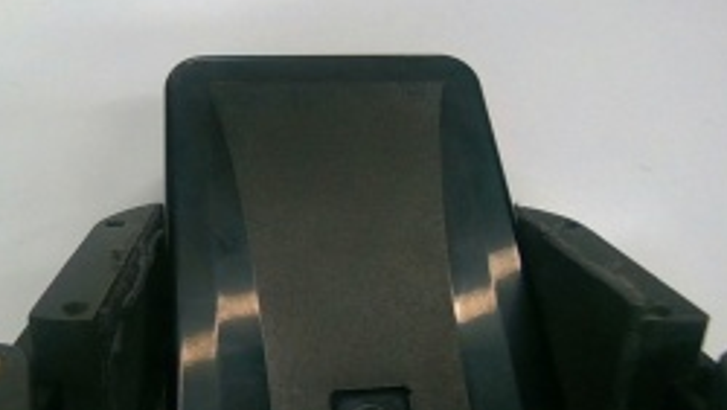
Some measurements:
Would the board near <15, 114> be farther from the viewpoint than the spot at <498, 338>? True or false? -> true
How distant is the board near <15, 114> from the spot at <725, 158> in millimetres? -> 151
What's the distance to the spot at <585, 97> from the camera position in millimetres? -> 151
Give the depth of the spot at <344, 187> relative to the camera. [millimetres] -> 85
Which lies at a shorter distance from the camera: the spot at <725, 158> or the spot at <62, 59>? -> spot at <62, 59>
